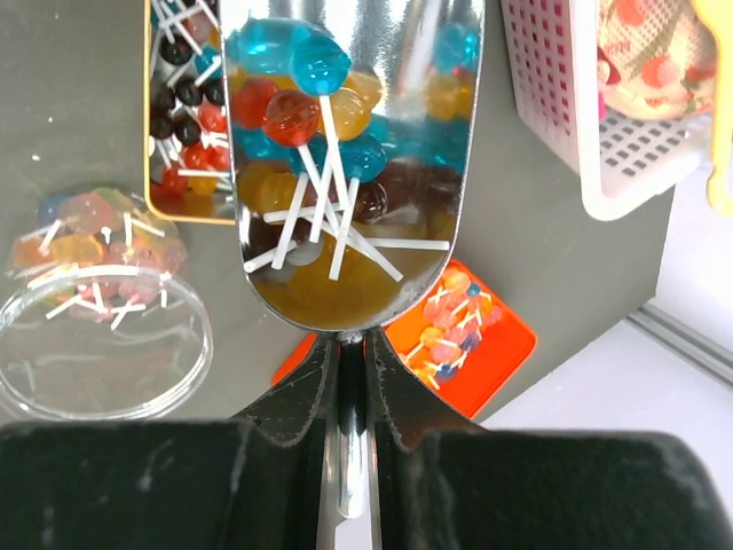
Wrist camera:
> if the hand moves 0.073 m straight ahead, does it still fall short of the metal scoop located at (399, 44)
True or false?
false
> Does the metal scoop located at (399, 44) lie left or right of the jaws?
right
